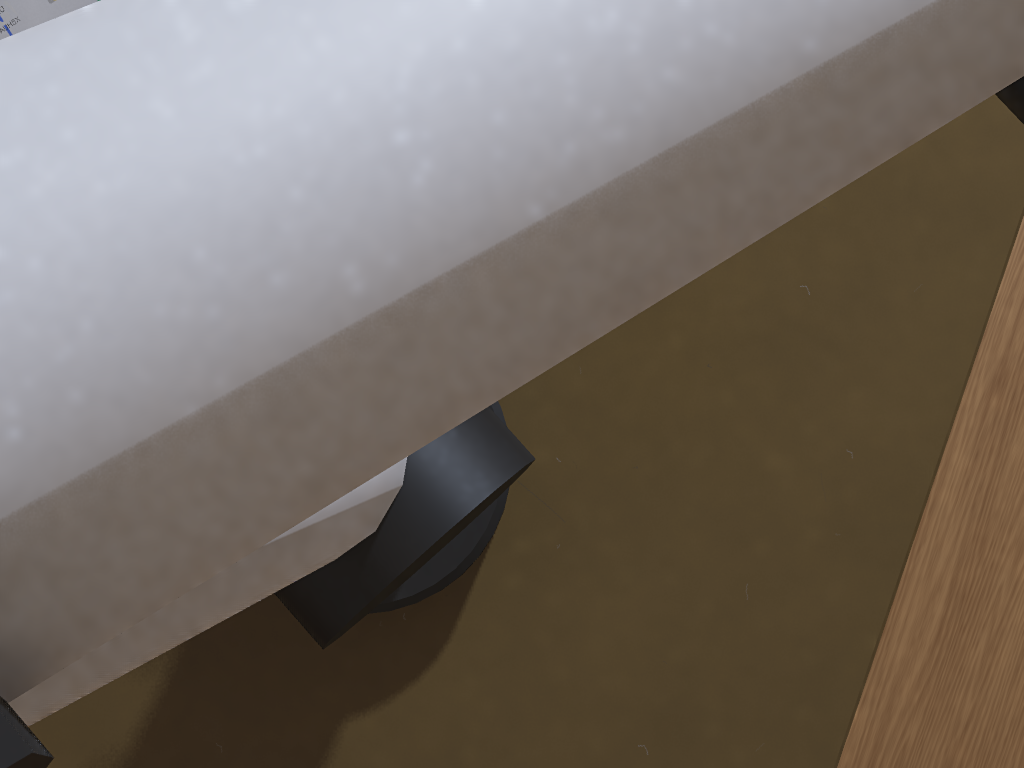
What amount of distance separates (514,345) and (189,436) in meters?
0.057

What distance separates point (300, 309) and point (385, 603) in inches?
21.61

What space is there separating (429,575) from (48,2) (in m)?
0.315

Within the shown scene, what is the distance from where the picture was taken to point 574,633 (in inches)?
30.80

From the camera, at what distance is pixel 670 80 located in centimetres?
24.6

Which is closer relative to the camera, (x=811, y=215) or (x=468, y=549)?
(x=468, y=549)

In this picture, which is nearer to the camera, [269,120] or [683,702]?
[269,120]

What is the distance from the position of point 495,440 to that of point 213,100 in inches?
15.26

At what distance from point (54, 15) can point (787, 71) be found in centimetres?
54.1

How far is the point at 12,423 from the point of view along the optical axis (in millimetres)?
192

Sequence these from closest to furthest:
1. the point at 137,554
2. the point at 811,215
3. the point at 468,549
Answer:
1. the point at 137,554
2. the point at 468,549
3. the point at 811,215

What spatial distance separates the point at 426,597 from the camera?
753 mm

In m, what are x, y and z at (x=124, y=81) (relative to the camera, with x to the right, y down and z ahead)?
(-0.052, -0.040, 0.212)

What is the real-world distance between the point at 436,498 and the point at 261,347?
36.0cm

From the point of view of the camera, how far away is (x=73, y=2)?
724mm

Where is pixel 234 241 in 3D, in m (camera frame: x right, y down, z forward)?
(-0.036, -0.018, 0.207)

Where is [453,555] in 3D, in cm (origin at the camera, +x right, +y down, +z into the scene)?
(-2.8, 8.1, 75.1)

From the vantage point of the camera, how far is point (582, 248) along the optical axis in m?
0.243

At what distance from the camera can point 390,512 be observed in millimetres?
564

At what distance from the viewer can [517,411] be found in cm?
79.4

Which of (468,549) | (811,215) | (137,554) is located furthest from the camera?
(811,215)

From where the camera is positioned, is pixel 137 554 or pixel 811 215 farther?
pixel 811 215

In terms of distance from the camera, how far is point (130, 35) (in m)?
0.219
